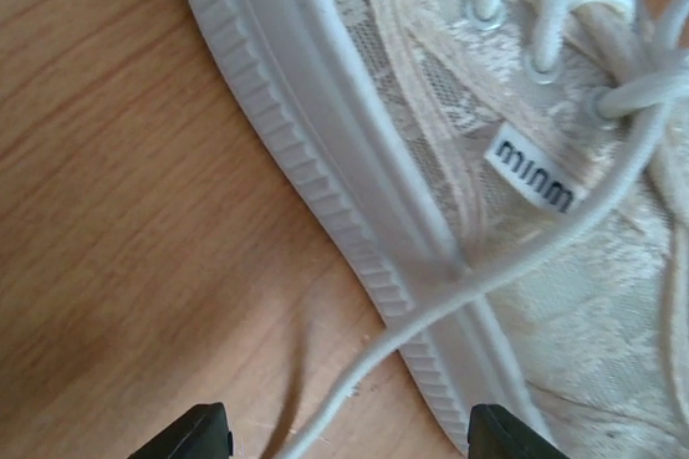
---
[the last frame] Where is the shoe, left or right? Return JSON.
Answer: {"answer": "right"}
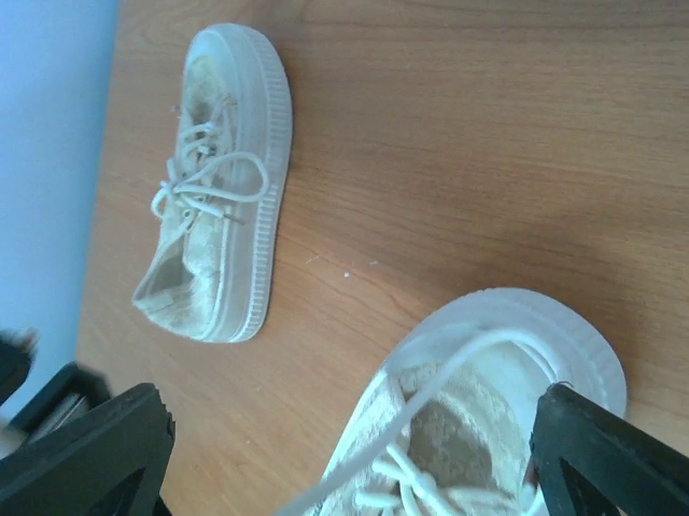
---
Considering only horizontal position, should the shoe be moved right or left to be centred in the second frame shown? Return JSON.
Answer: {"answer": "right"}
